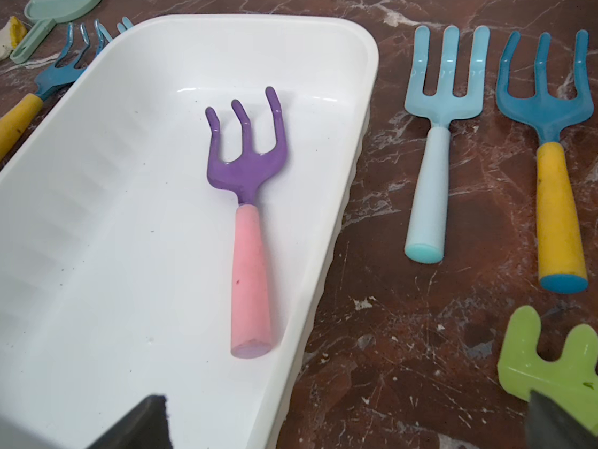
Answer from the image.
[INFO] gripper lateral delta to the white storage box seen at (76, 271) (cm): 21.8 left
[INFO] the hand rake seen at (247, 191) left/right of gripper: left
